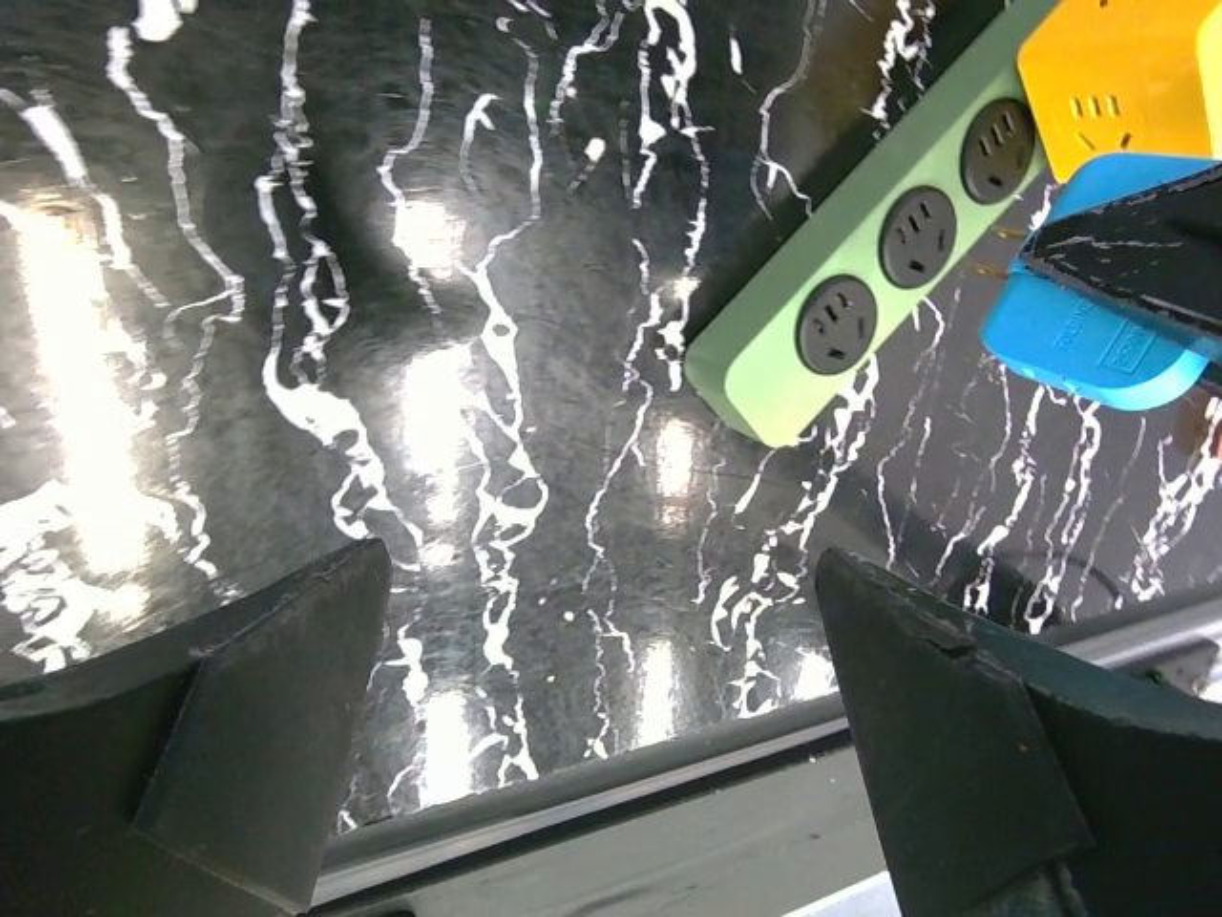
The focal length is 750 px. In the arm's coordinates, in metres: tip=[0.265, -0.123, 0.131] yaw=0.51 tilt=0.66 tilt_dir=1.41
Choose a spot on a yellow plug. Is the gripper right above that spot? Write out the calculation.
Yellow plug: pixel (1121, 75)
Spot straight below the gripper: (452, 405)
Error right in the picture ~ 0.203 m
Error up in the picture ~ 0.107 m
Picture right, in the arm's axes = (cos(yaw), sin(yaw)) = (cos(0.51), sin(0.51)) = (0.873, 0.488)
Picture up, in the arm's axes = (-sin(yaw), cos(yaw)) = (-0.488, 0.873)
Move = error right * picture right + error up * picture up = 0.203 * (0.873, 0.488) + 0.107 * (-0.488, 0.873) = (0.125, 0.192) m
Target = tip + move = (0.265, -0.123) + (0.125, 0.192) = (0.390, 0.069) m
Distance to move = sqrt(0.125**2 + 0.192**2) = 0.229 m
Lined up (within 0.02 m)? 0.229 >= 0.02, so no
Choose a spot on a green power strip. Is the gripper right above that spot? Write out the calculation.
Green power strip: pixel (745, 367)
Spot straight below the gripper: (452, 405)
Error right in the picture ~ 0.097 m
Error up in the picture ~ 0.011 m
Picture right, in the arm's axes = (cos(yaw), sin(yaw)) = (cos(0.51), sin(0.51)) = (0.873, 0.488)
Picture up, in the arm's axes = (-sin(yaw), cos(yaw)) = (-0.488, 0.873)
Move = error right * picture right + error up * picture up = 0.097 * (0.873, 0.488) + 0.011 * (-0.488, 0.873) = (0.079, 0.057) m
Target = tip + move = (0.265, -0.123) + (0.079, 0.057) = (0.344, -0.066) m
Distance to move = sqrt(0.079**2 + 0.057**2) = 0.097 m
Lined up (within 0.02 m)? 0.097 >= 0.02, so no
